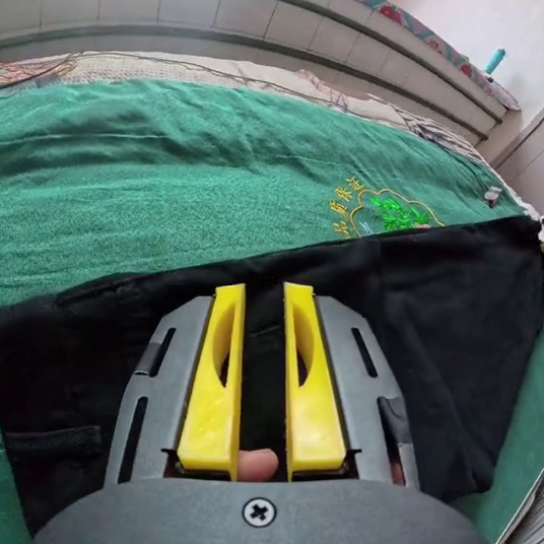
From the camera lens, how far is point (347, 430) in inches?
2.54

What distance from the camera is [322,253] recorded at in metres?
0.248

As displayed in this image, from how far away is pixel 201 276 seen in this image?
7.13 inches

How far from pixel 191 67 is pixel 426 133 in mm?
673

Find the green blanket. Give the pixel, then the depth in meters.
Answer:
(31, 204), 0.219 meters

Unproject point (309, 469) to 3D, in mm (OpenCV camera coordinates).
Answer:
(9, 47, 58)

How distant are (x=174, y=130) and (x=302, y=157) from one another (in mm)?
182

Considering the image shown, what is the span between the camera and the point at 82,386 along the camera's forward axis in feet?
0.409

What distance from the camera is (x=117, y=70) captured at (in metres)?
0.398

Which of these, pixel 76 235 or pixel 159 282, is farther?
pixel 76 235

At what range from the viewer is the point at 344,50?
111.4cm

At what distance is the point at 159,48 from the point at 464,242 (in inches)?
47.60

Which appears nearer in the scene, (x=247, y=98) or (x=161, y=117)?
(x=161, y=117)

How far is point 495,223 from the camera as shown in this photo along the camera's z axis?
0.531 m

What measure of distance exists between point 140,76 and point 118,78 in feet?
0.130

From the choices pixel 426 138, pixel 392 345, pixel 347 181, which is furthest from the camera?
pixel 426 138

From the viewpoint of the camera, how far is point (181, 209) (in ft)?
0.893

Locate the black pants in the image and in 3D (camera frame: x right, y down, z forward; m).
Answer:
(387, 316), at (0.124, 0.046, 0.289)

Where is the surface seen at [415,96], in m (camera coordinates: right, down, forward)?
(0.878, -1.087, 1.453)
